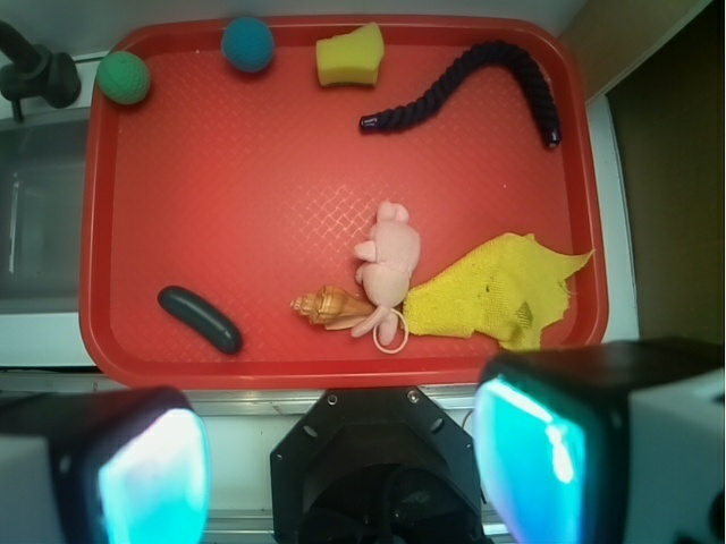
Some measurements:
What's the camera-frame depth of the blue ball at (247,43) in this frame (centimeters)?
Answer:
28.3 cm, roughly.
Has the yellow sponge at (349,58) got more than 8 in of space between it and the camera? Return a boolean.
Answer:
True
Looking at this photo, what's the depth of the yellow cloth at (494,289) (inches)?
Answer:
Roughly 11.1 in from the viewpoint.
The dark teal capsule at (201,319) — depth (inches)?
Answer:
I'd say 10.8 in.
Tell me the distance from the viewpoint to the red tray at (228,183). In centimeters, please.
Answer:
30.2 cm from the camera.
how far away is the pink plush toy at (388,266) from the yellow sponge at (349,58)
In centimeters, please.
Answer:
Looks like 17.0 cm.
